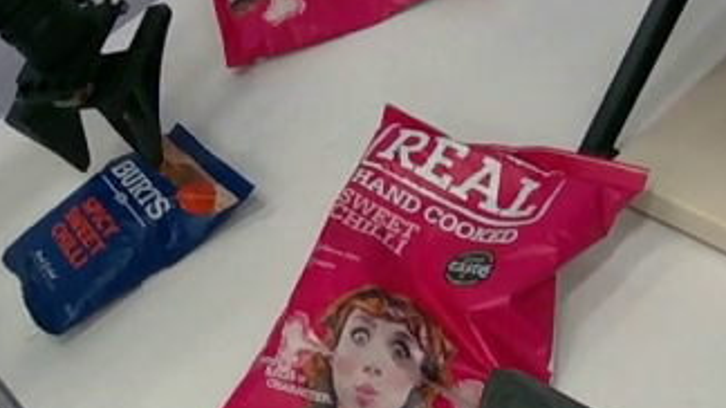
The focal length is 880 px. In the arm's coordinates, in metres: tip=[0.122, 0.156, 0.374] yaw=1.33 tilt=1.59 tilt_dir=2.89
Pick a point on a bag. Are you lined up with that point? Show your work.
Bag: pixel (422, 294)
Where the gripper would land, going straight down: below the image
Error right in the image ≈ 0.019 m
Error up in the image ≈ 0.269 m
Image right, in the arm's axes = (cos(yaw), sin(yaw)) = (cos(1.33), sin(1.33)) = (0.238, 0.971)
Image up, in the arm's axes = (-sin(yaw), cos(yaw)) = (-0.971, 0.238)
Move = error right * image right + error up * image up = 0.019 * (0.238, 0.971) + 0.269 * (-0.971, 0.238) = (-0.257, 0.082) m
Target = tip + move = (0.122, 0.156) + (-0.257, 0.082) = (-0.135, 0.238) m
Length of the move = sqrt((-0.257)^2 + 0.082^2) = 0.270 m
Lined up (within 0.02 m)? 0.270 >= 0.02, so no
